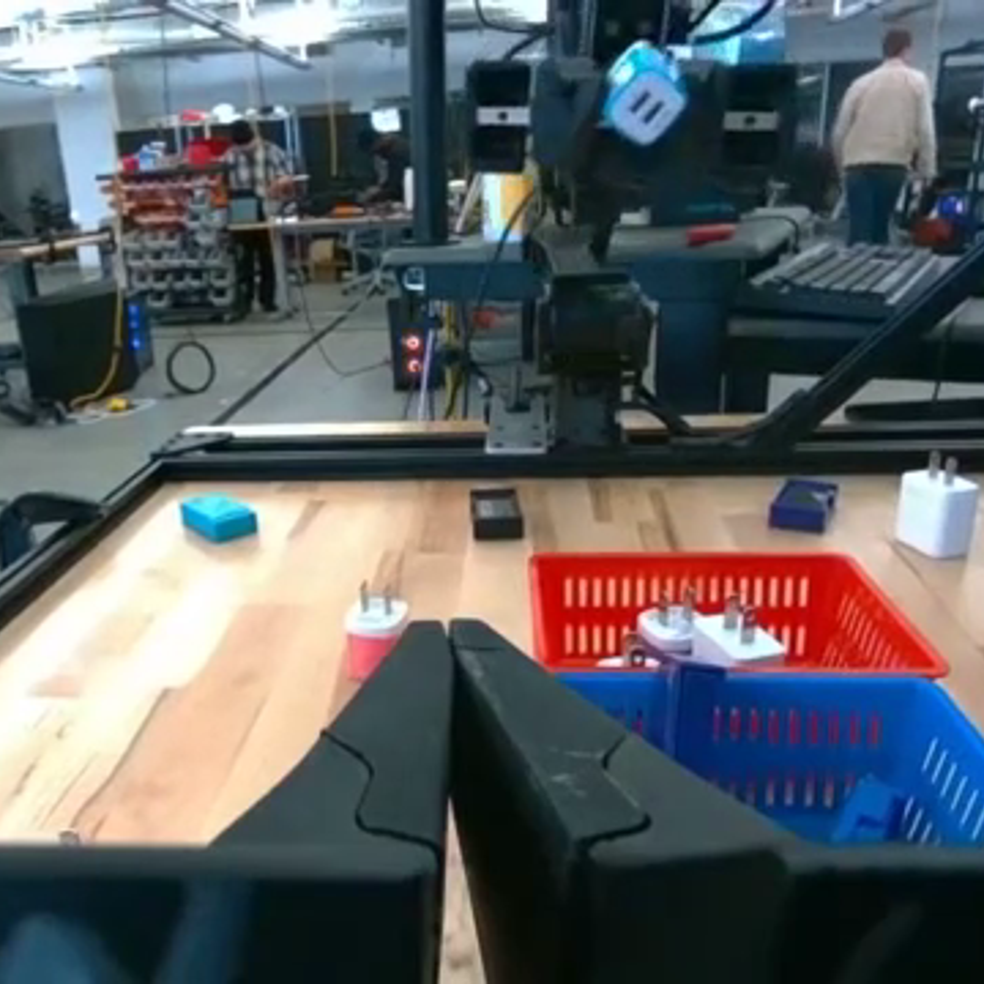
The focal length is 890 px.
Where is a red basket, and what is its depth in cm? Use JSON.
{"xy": [840, 627], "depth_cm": 41.3}
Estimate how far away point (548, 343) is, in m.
0.691
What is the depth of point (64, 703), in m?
0.454
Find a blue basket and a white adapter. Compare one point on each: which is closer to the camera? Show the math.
Blue basket: pixel (780, 736), depth ≈ 33.1 cm
White adapter: pixel (938, 496), depth ≈ 53.5 cm
Compare the depths: 33.1 < 53.5
Closer to the camera: blue basket
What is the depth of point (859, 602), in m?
0.398
